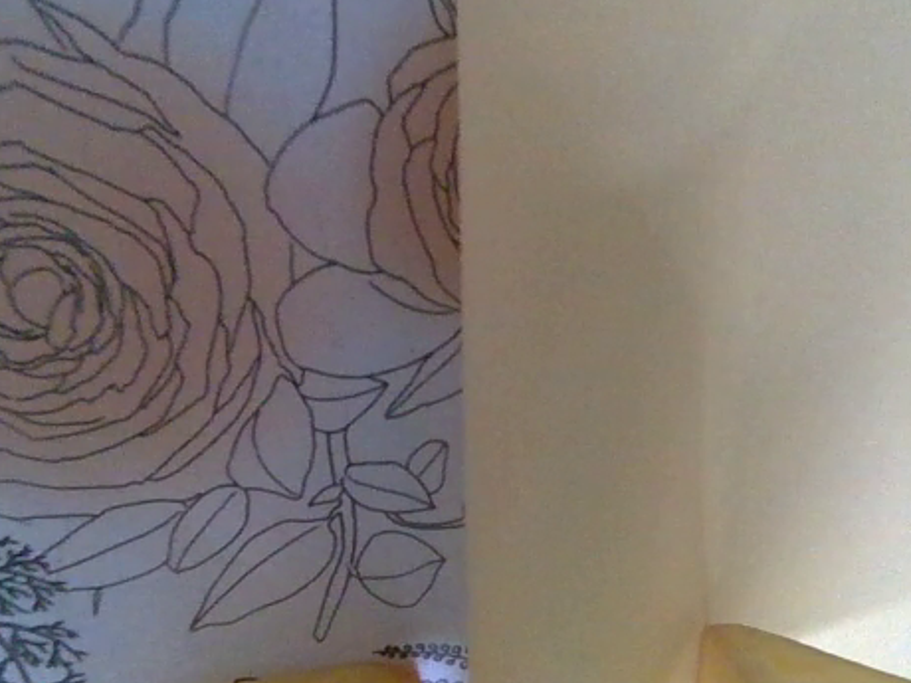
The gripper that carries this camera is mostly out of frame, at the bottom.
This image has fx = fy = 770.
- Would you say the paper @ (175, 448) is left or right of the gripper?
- Left.
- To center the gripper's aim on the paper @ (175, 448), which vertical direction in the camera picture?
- Up.
